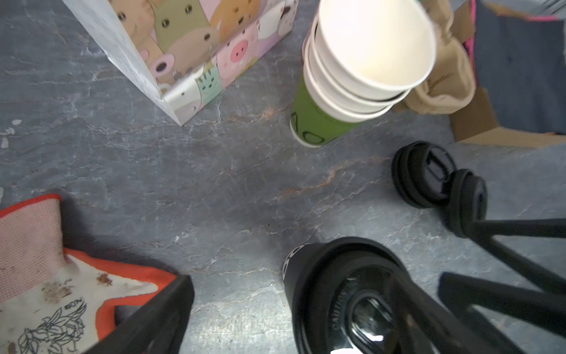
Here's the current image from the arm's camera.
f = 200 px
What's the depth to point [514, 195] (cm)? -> 33.3 centimeters
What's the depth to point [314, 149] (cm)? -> 26.7 centimeters
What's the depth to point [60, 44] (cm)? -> 22.2 centimeters
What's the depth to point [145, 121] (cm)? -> 22.6 centimeters
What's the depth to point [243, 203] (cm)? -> 23.2 centimeters
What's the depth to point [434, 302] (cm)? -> 7.4 centimeters
